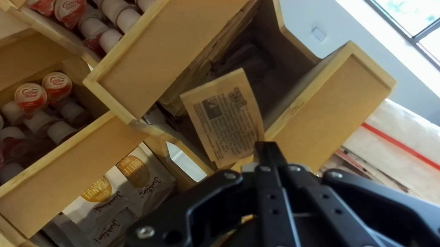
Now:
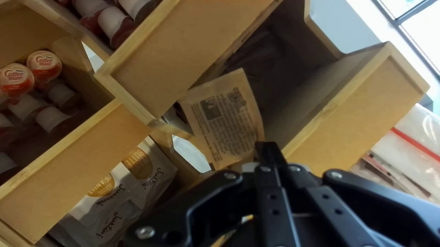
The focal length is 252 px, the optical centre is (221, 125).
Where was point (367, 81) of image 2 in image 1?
[332, 79]
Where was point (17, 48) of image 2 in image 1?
[30, 67]
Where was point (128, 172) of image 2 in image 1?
[125, 180]
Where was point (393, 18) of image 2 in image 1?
[410, 36]
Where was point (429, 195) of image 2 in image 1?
[406, 189]
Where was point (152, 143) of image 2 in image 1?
[149, 153]
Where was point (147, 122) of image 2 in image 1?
[127, 122]
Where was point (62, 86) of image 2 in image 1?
[73, 103]
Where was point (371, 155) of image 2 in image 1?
[345, 152]
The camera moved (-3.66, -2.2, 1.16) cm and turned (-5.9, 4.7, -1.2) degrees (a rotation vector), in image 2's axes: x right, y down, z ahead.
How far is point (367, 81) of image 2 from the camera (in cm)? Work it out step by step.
Match in image 1: (332, 79)
Lens distortion: small
With the camera's turn undone = (332, 79) rotated by (5.9, -4.7, 1.2) degrees = (312, 56)
Shift in x = 312 - 367 = -55 px
Pixels from centre = 312 - 221 = 91 px
Depth = (focal length · move right - pixels from centre · move ahead) / shift = (252 · (-3.66) - 91 · 1.16) / (-55) = (-922.32 - 105.56) / (-55) = -1027.88 / (-55) = 18.7 cm
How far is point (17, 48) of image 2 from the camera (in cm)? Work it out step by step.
Match in image 1: (30, 67)
Lens distortion: small
With the camera's turn undone = (30, 67) rotated by (5.9, -4.7, 1.2) degrees = (-10, 29)
Shift in x = -10 - 17 = -27 px
Pixels from centre = -10 - 221 = -231 px
Depth = (focal length · move right - pixels from centre · move ahead) / shift = (252 · (-3.66) - (-231) · 1.16) / (-27) = (-922.32 - (-267.96)) / (-27) = -654.36 / (-27) = 24.2 cm
